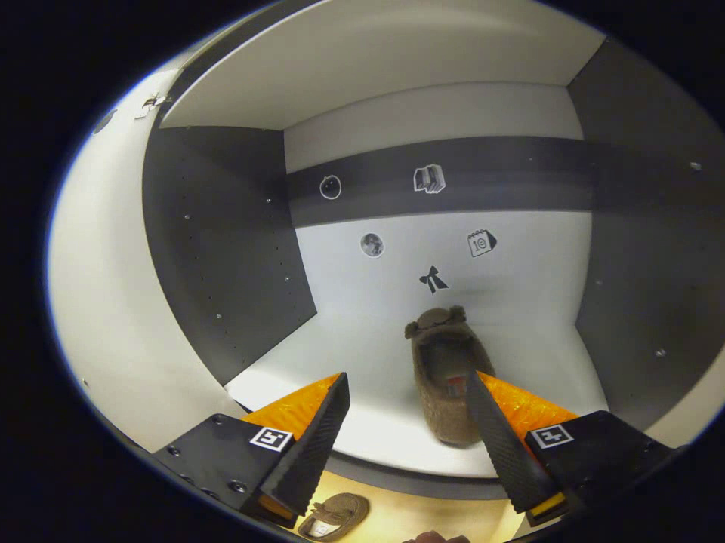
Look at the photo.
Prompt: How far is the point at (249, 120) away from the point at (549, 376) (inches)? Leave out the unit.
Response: 23.5

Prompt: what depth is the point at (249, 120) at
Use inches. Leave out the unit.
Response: 11.5

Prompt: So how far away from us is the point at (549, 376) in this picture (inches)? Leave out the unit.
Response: 7.3

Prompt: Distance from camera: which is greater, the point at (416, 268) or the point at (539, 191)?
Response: point at (416, 268)

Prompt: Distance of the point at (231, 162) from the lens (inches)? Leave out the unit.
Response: 11.9

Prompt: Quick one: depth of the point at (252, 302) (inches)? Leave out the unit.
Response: 14.1

